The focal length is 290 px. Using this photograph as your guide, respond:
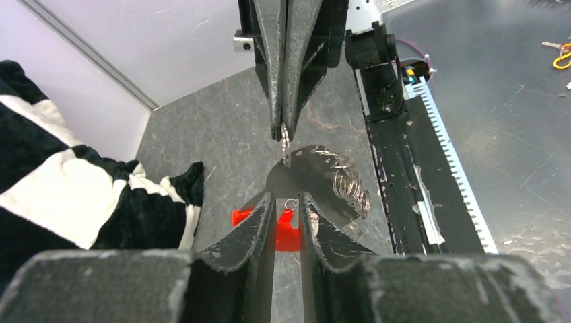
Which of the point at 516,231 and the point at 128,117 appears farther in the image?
the point at 128,117

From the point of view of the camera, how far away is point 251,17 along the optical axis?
0.661 ft

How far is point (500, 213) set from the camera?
403mm

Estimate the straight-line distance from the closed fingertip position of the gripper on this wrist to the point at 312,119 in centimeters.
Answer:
52.9

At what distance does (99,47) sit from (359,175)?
0.87 m

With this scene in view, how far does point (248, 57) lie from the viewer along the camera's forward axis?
2.984 feet

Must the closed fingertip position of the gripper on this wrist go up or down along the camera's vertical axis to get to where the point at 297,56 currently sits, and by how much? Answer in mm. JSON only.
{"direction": "up", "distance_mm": 74}

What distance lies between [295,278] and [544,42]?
60.1 centimetres

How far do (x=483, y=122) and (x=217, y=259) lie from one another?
21.37 inches

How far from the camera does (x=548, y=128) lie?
433mm

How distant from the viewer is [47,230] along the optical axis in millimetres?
457

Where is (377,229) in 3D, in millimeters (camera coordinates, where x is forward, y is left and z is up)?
(468, -141, -108)

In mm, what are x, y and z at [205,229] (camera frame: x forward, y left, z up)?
(625, 183, -144)

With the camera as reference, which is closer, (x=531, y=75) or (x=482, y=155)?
(x=482, y=155)

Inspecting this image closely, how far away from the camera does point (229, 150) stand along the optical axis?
28.70 inches

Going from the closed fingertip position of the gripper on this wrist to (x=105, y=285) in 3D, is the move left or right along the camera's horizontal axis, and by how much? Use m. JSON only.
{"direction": "left", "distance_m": 0.018}

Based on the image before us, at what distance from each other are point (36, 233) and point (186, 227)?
23.4 cm

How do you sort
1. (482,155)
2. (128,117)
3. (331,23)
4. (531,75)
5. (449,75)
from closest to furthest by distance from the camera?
1. (331,23)
2. (482,155)
3. (531,75)
4. (449,75)
5. (128,117)

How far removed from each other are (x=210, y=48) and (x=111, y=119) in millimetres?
379

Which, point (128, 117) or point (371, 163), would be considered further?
point (128, 117)

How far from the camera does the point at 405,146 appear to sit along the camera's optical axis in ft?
1.72

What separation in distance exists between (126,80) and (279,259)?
2.701ft

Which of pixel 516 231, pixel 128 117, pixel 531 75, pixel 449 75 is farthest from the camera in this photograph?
pixel 128 117

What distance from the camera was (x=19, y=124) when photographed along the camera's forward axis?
504mm

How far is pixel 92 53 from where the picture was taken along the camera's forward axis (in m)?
0.87

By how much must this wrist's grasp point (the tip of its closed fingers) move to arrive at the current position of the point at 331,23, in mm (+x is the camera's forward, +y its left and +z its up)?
(37, -29, 108)

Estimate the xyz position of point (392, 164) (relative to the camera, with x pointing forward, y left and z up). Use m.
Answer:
(0.516, -0.183, -0.004)
